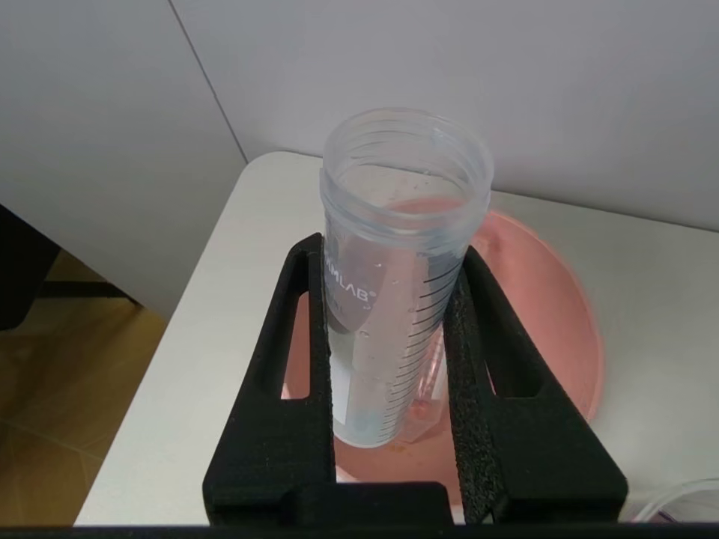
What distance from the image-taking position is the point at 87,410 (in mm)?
1033

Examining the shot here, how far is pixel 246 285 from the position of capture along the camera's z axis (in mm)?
337

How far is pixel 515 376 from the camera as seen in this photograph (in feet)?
0.29

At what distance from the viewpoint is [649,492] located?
261mm

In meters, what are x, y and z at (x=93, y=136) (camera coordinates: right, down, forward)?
(-0.242, -0.121, 0.427)

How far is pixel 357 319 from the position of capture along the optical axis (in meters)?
0.11

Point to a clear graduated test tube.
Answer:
[392,299]

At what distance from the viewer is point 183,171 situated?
0.45m

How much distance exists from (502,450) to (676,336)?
0.28 meters

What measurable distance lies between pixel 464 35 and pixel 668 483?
25.7cm

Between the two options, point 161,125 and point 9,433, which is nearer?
point 161,125

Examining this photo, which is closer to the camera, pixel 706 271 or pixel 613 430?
pixel 613 430

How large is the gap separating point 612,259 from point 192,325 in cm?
28.2

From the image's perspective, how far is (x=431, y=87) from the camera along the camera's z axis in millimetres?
278

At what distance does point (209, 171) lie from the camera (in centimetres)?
43.5

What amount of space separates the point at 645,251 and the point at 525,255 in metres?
0.12

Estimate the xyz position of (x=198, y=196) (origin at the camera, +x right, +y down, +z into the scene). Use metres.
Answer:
(-0.164, -0.075, 0.487)

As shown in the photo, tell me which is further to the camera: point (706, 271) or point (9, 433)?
point (9, 433)
